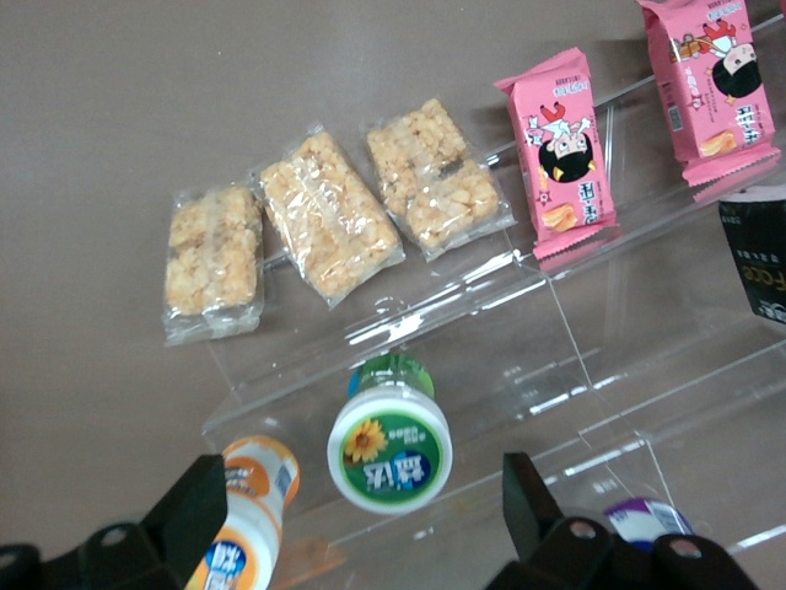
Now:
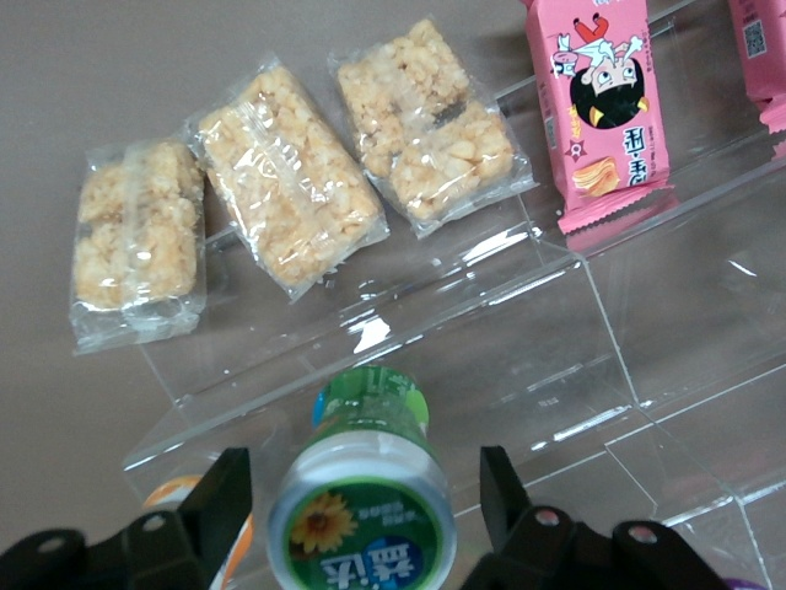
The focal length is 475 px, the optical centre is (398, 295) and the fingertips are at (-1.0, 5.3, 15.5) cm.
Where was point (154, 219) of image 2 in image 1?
[228, 244]
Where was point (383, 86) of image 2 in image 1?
[402, 148]
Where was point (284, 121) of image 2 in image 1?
[327, 172]
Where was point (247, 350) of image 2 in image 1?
[292, 348]
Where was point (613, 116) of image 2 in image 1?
[570, 173]
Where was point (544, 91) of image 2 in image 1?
[521, 154]
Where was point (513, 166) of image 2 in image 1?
[498, 209]
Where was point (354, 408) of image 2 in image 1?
[382, 375]
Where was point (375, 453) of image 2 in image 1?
[399, 397]
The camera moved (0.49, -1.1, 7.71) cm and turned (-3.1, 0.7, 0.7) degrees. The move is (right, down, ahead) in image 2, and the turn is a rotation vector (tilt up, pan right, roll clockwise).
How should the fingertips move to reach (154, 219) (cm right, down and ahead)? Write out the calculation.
Match in image 1: (228, 244)
Lens distortion: small
With the camera's turn undone = (228, 244) rotated by (3.1, -0.7, -0.7) degrees = (219, 220)
Disparity in x = 219 − 154 = 65 px
Pixels from centre = 219 − 398 = -179 px
Depth = (focal length × move right − pixels from centre × move ahead) ÷ disparity = (475 × 0.49 − (-179) × 7.71) ÷ 65 = (232.75 − (-1380.09)) ÷ 65 = 1612.84 ÷ 65 = 24.8 cm
Right of the camera ≈ -12.9 cm
Down from the camera ≈ -4.0 cm
From the fingertips = (right, down, depth) − fingertips = (-12.9, -4.0, 24.8) − (-1.0, 5.3, 15.5) = (-11.9, -9.3, 9.3) cm
Between the fingers? no
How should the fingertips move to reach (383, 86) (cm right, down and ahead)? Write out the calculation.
Match in image 1: (402, 148)
Lens distortion: small
With the camera's turn undone = (402, 148) rotated by (3.1, -0.7, -0.7) degrees = (394, 119)
Disparity in y = 119 − 86 = 33 px
Pixels from centre = 119 − 295 = -176 px
Depth = (focal length × move down − pixels from centre × move ahead) ÷ disparity = (475 × (-1.1) − (-176) × 7.71) ÷ 33 = (-522.5 − (-1356.96)) ÷ 33 = 834.46 ÷ 33 = 25.3 cm
Right of the camera = (x − centre x) × depth ÷ focal length = (383 − 398) × 25.3 ÷ 475 = -0.8 cm
Down from the camera = (y − centre y) × depth ÷ focal length = (86 − 295) × 25.3 ÷ 475 = -11.1 cm
From the fingertips = (right, down, depth) − fingertips = (-0.8, -11.1, 25.3) − (-1.0, 5.3, 15.5) = (0.2, -16.4, 9.8) cm
Between the fingers? no
